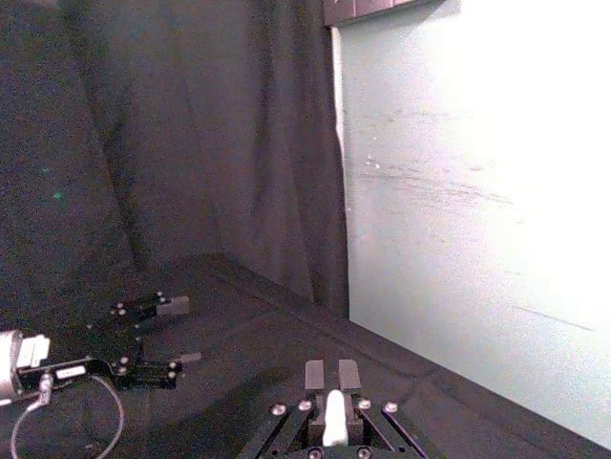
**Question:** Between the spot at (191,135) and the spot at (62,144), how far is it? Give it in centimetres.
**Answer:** Roughly 23.8 cm in a straight line.

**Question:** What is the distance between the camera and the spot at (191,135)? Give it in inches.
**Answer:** Roughly 31.4 in from the viewpoint.

